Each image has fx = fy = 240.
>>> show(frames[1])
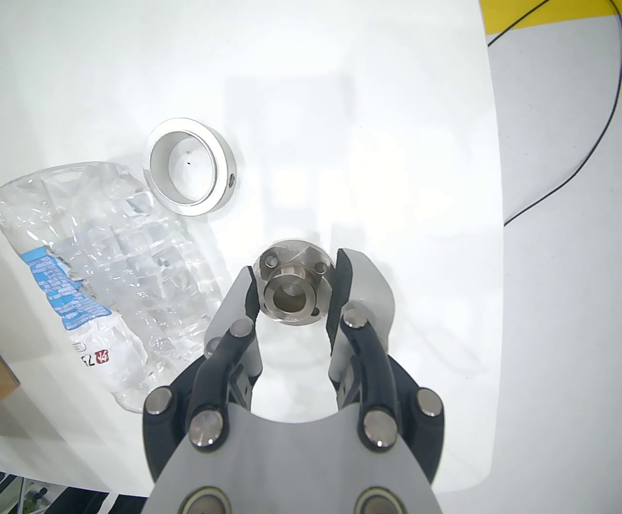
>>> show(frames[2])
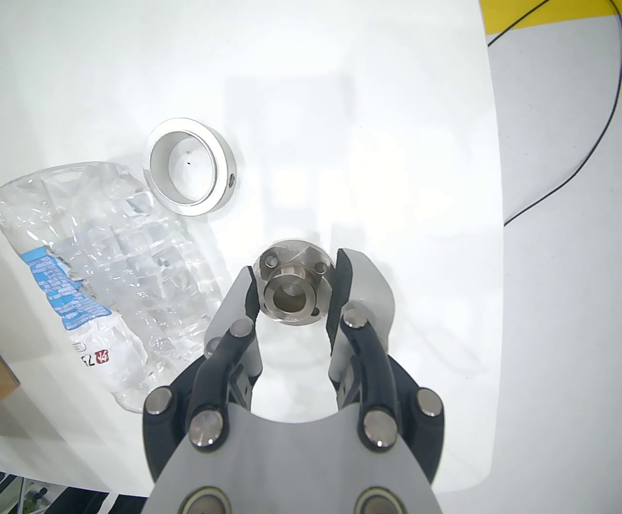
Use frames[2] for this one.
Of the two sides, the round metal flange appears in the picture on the left.
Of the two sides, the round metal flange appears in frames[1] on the left.
